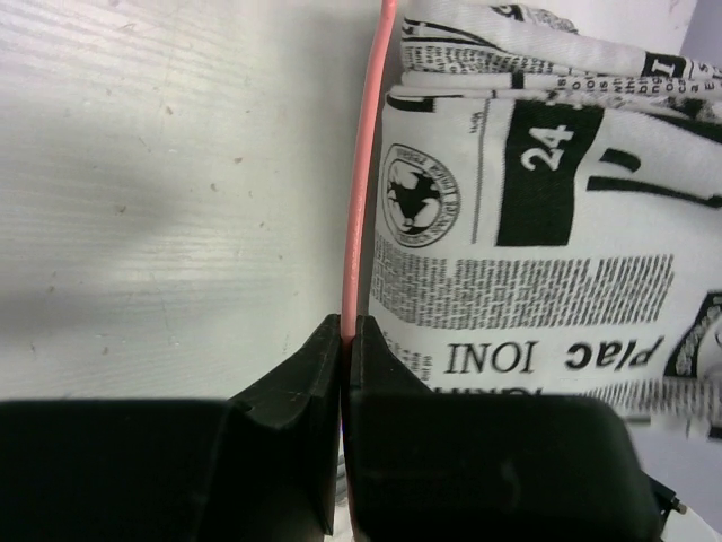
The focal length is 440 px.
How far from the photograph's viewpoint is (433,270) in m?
0.21

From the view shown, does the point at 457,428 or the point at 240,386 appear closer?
the point at 457,428

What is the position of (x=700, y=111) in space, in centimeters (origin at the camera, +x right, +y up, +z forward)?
(14.5, 7.2, 18.8)

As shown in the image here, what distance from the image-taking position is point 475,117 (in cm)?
18.5

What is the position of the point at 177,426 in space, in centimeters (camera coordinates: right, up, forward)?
(-1.4, -1.1, 3.2)

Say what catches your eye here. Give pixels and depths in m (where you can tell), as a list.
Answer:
- pink wire (359, 203)
- trousers (530, 260): 0.202 m

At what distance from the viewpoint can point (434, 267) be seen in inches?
8.11

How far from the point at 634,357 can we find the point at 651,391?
25 mm

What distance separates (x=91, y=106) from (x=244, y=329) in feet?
0.36

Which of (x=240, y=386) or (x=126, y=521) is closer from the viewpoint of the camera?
(x=126, y=521)

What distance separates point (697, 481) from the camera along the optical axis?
62.3 cm

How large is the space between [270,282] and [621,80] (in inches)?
7.22

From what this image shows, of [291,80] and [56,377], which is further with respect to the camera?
[291,80]

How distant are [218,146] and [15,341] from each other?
0.325 feet

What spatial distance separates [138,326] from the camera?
17.4cm

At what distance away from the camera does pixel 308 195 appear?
0.706 ft

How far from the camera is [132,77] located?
147 mm

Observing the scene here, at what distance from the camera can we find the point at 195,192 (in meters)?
0.17
